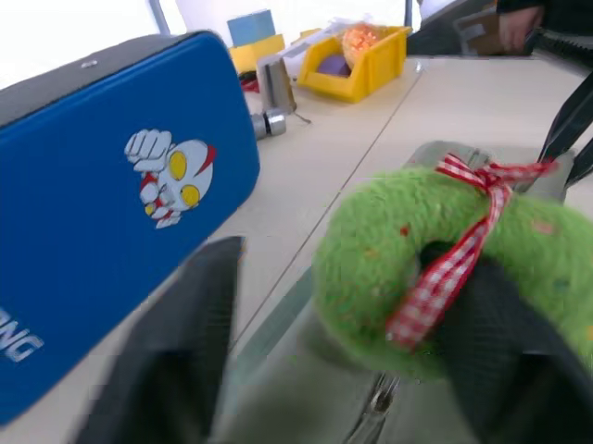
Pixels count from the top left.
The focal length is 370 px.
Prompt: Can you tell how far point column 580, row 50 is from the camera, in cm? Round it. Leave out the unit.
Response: 20

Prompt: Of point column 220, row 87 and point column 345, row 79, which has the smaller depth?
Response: point column 220, row 87

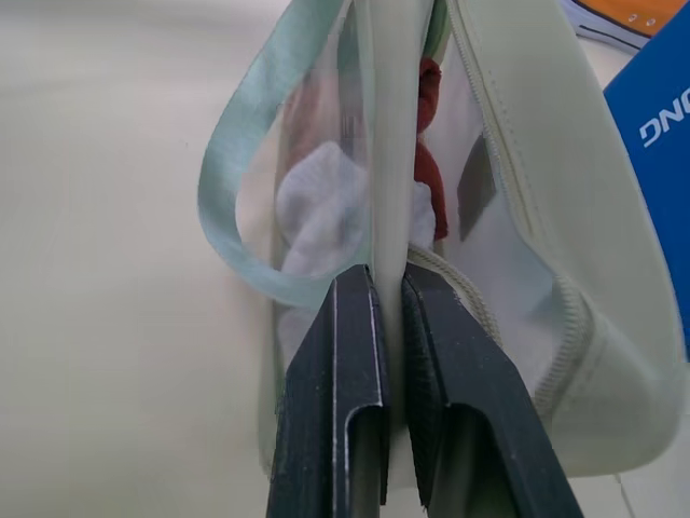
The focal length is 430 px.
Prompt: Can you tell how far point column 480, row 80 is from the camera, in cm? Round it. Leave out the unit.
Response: 12

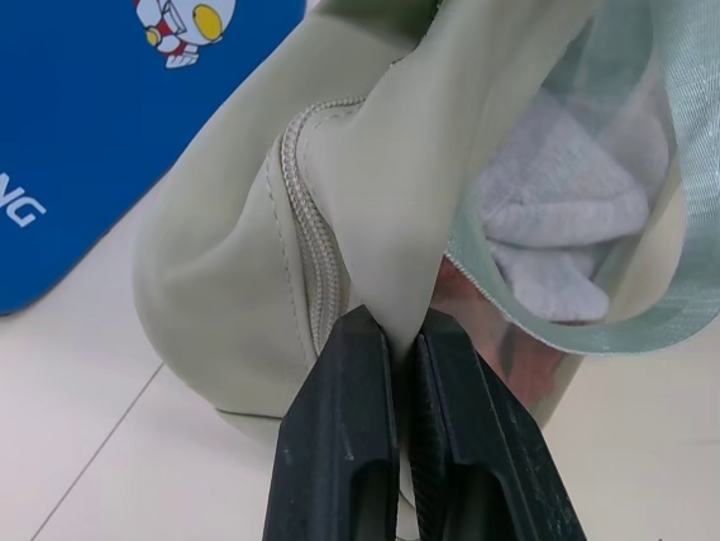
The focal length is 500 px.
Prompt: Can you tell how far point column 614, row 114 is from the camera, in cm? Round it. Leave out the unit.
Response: 21

